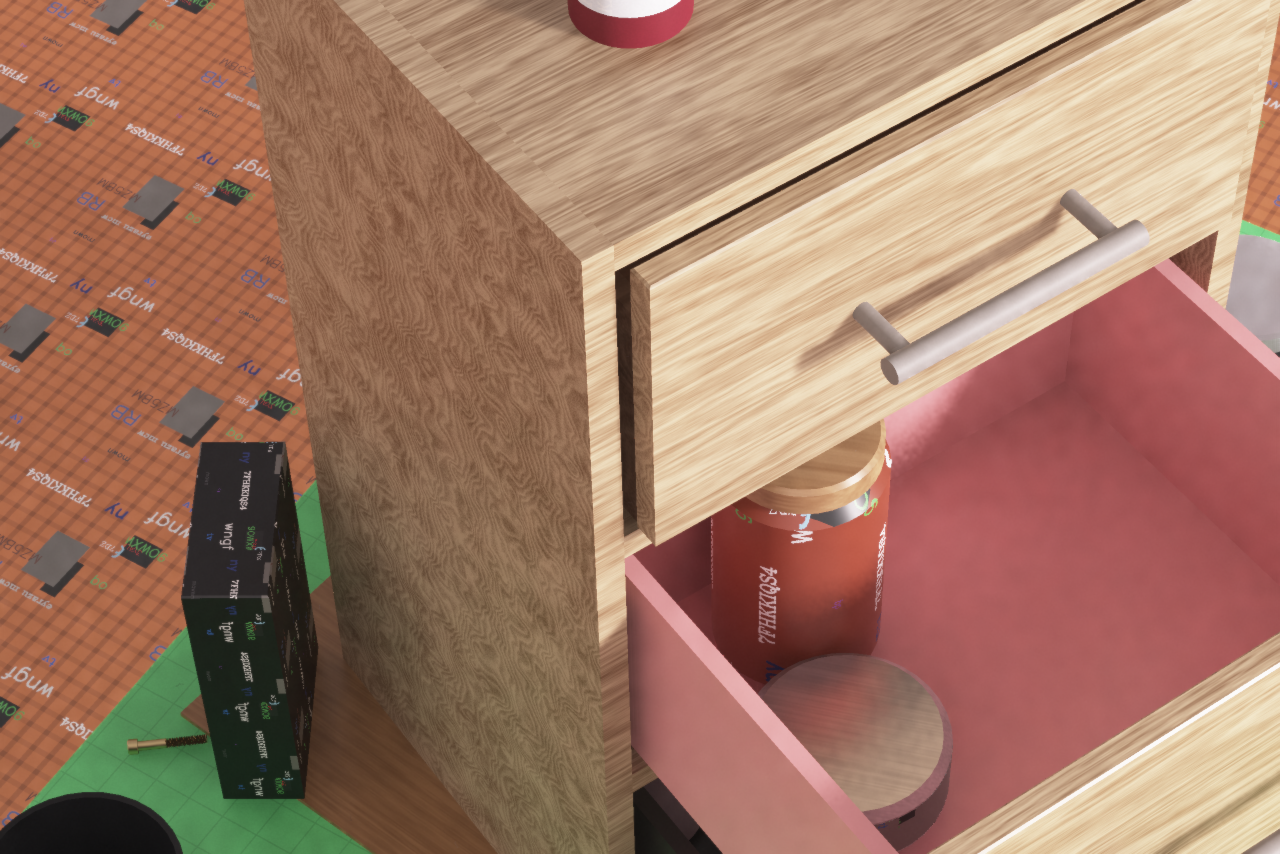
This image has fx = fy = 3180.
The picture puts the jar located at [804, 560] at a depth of 1.27 m.
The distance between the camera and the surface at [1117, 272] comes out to 1.27 m.
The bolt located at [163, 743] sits 1.54 m from the camera.
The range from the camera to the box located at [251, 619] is 1.41 m.
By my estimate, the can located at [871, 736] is 1.29 m from the camera.
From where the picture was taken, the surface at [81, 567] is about 2.54 m away.
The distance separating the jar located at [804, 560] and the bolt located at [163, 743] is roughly 0.42 m.
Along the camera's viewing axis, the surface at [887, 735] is 1.29 m out.
